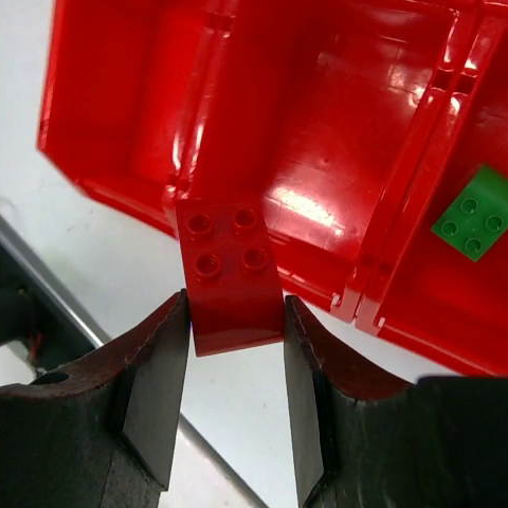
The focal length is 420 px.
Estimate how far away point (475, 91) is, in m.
0.169
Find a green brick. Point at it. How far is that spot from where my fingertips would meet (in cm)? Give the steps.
Where the fingertips would meet: at (236, 303), depth ≈ 14.9 cm
Green brick: at (481, 212), depth ≈ 22.9 cm
Ahead = object depth − fingertip depth = 22.9 − 14.9 = 8.0 cm
Right of the fingertips ≈ 13.2 cm
Down from the fingertips ≈ -4.0 cm
Distance = √(ahead² + right² + down²) = √(8.0² + 13.2² + (-4.0)²) = 15.9 cm
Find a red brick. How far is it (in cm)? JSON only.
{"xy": [228, 275], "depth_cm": 14.5}
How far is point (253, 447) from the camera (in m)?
0.354
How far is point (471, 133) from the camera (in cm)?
23.7
